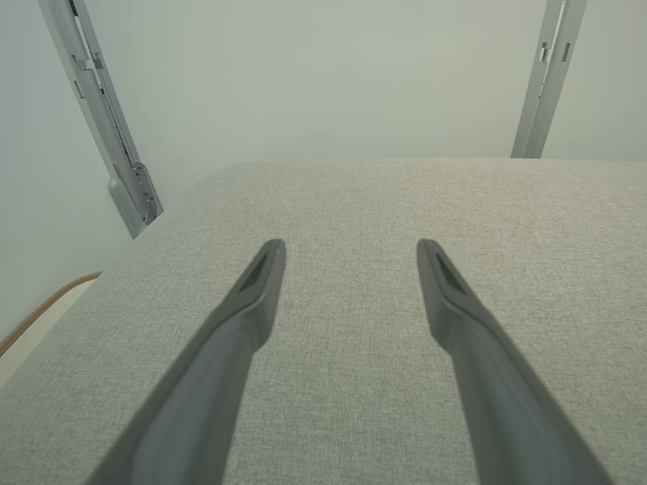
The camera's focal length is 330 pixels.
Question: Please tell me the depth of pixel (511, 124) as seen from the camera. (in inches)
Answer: approximately 28.0 inches

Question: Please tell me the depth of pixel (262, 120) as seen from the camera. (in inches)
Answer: approximately 31.1 inches

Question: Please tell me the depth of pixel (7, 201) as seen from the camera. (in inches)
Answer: approximately 20.8 inches

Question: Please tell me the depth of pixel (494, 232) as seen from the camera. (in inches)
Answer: approximately 12.1 inches

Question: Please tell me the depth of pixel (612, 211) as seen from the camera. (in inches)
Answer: approximately 12.6 inches

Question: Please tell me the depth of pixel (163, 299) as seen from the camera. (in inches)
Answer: approximately 11.3 inches

